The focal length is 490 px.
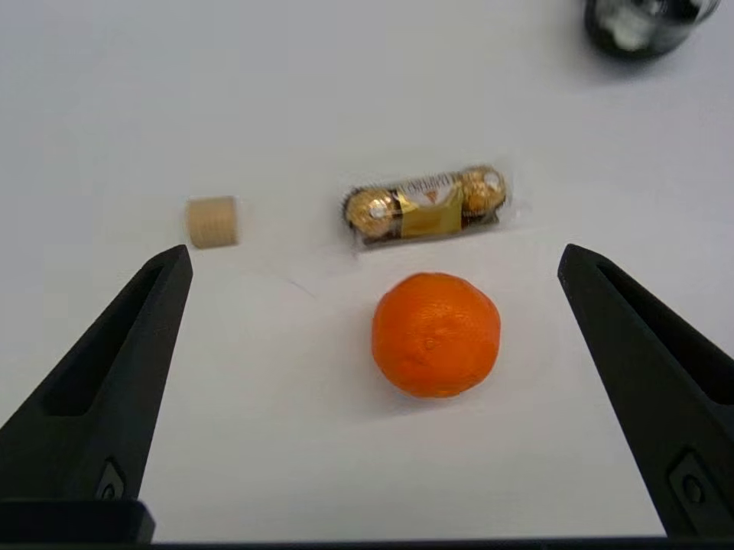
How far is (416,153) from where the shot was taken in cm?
36.7

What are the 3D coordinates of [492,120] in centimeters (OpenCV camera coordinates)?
(9.4, -11.6, 37.6)

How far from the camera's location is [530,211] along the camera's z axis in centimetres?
35.9

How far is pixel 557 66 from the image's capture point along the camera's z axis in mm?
388

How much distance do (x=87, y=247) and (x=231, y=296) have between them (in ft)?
0.366

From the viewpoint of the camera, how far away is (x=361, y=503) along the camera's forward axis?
309 mm

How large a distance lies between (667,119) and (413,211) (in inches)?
8.63

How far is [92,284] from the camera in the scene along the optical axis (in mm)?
336

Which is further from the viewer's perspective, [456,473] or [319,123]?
[319,123]

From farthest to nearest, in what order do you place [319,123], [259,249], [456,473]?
[319,123] → [259,249] → [456,473]

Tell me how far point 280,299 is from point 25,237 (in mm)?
191

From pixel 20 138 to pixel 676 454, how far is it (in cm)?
43.9

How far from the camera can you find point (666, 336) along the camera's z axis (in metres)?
0.094

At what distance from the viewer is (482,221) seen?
0.347 m

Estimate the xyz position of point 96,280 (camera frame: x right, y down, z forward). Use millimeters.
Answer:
(-190, 4, 337)

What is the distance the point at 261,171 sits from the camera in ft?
1.181

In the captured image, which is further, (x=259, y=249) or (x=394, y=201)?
(x=259, y=249)
